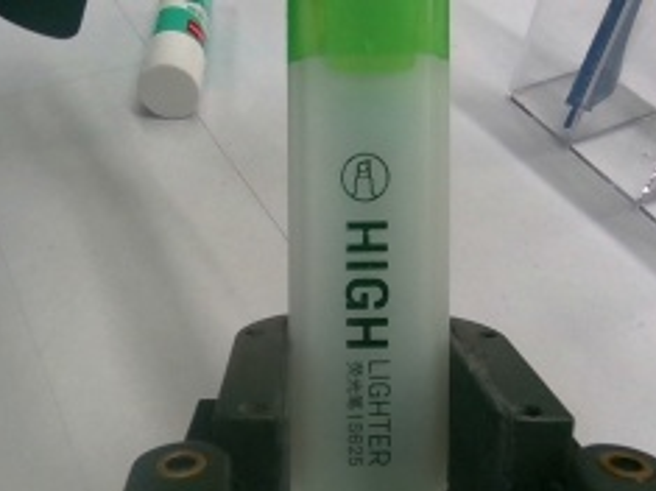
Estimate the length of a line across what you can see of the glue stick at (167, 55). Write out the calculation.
Physical size ≈ 2.3 cm
Opposite edges: (146, 51), (204, 63)
Apparent size = √((204 − 146)² + (63 − 51)²) = 59 px
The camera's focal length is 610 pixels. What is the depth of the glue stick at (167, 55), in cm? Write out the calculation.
Depth = focal length × physical size / apparent size = 610 × 2.3 / 59 = 23.8 cm
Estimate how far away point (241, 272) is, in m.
0.21
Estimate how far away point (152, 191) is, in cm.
23.3
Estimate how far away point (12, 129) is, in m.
0.25
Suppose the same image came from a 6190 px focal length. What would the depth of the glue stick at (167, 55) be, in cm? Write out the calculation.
Depth = focal length × physical size / apparent size = 6190 × 2.3 / 59 = 241.3 cm
